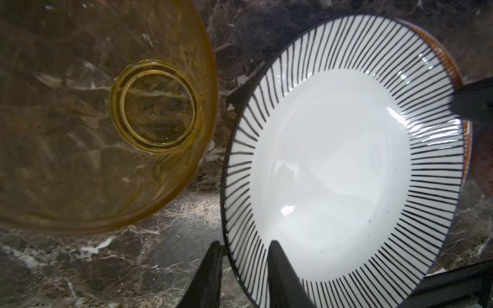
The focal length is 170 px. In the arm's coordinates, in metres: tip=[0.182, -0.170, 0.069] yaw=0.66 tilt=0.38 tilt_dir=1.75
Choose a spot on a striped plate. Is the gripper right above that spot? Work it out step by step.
Striped plate: pixel (334, 159)
Where the gripper would land: (229, 204)
Gap right in the image ≈ 0.084 m
Gap up in the image ≈ 0.040 m
Image right, in the arm's axes = (cos(yaw), sin(yaw)) = (cos(0.66), sin(0.66)) = (0.790, 0.613)
Image up, in the arm's axes = (-sin(yaw), cos(yaw)) = (-0.613, 0.790)
Move = gap right × image right + gap up × image up = 0.084 × (0.790, 0.613) + 0.040 × (-0.613, 0.790) = (0.042, 0.083) m
New position = tip + move = (0.182, -0.170) + (0.042, 0.083) = (0.224, -0.087) m
Length of the move = √(0.042² + 0.083²) = 0.093 m
Lined up (within 0.02 m)? 0.093 ≥ 0.02, so no
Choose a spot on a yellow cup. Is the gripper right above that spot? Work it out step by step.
Yellow cup: pixel (155, 109)
Where the gripper would land: (229, 204)
Gap right in the image ≈ -0.057 m
Gap up in the image ≈ 0.077 m
Image right, in the arm's axes = (cos(yaw), sin(yaw)) = (cos(0.66), sin(0.66)) = (0.790, 0.613)
Image up, in the arm's axes = (-sin(yaw), cos(yaw)) = (-0.613, 0.790)
Move = gap right × image right + gap up × image up = -0.057 × (0.790, 0.613) + 0.077 × (-0.613, 0.790) = (-0.092, 0.026) m
New position = tip + move = (0.182, -0.170) + (-0.092, 0.026) = (0.090, -0.144) m
Length of the move = √((-0.092)² + 0.026²) = 0.096 m
Lined up (within 0.02 m)? 0.096 ≥ 0.02, so no
